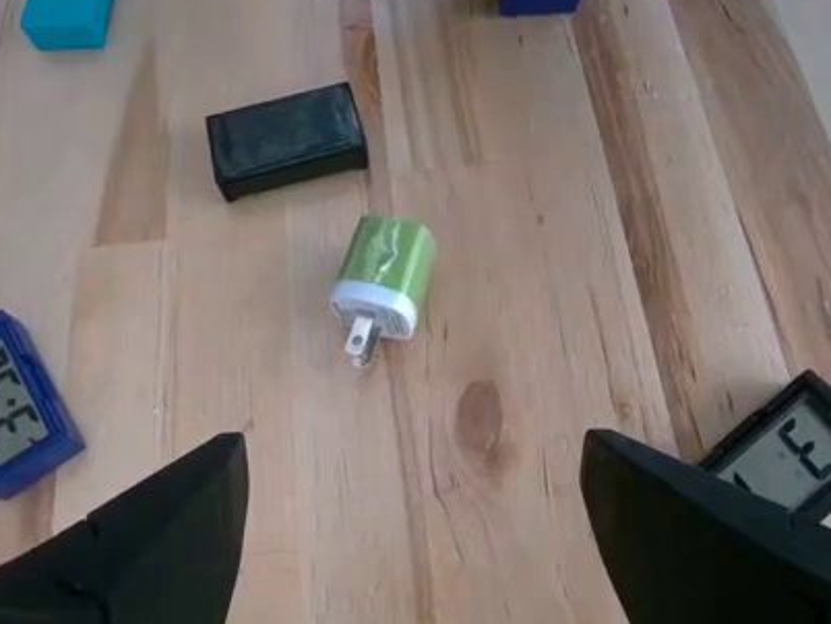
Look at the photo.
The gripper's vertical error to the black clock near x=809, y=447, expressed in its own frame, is 0.051 m down.
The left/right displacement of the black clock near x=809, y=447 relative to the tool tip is 0.132 m right.
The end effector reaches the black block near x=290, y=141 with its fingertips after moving 0.041 m left, 0.036 m up and 0.187 m forward.
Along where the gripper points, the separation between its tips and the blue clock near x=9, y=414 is 0.121 m.
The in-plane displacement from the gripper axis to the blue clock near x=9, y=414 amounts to 0.140 m left and 0.054 m down.
